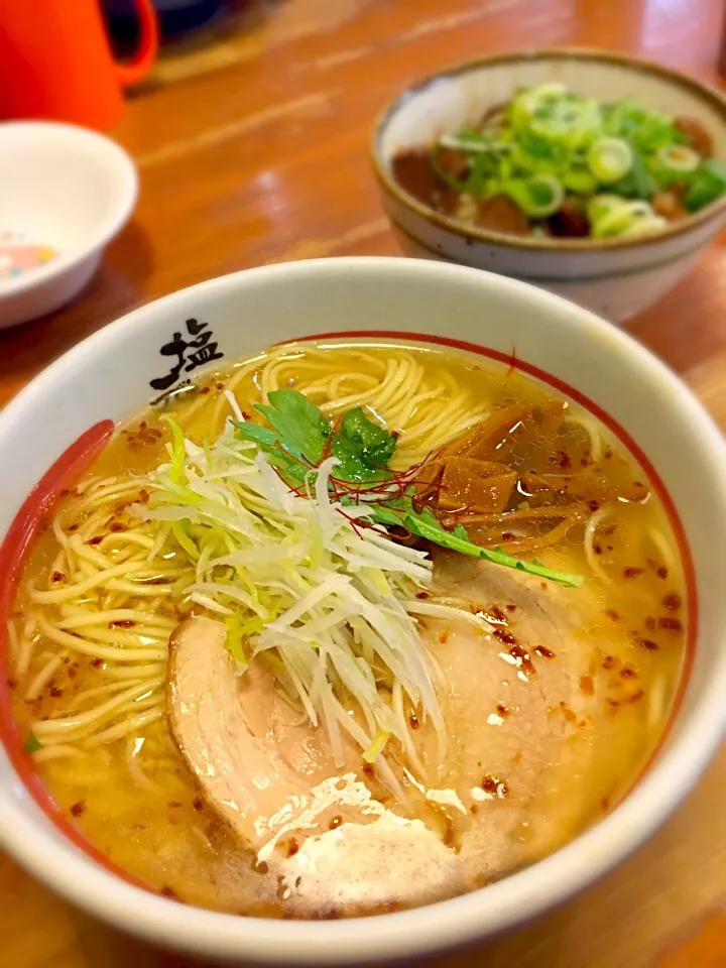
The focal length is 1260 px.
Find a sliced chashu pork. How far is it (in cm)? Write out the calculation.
Position in the image: (462, 792)
Edges: (205, 795), (586, 707)
Apparent size = sqrt((586 - 205)**2 + (795 - 707)**2) = 391 px
Physical size ~ 10.0 cm
Depth = focal length * physical size / apparent size = 1260 * 10.0 / 391 = 32.2 cm
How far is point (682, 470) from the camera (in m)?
0.330
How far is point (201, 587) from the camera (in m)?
0.341
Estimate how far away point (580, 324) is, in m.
0.354
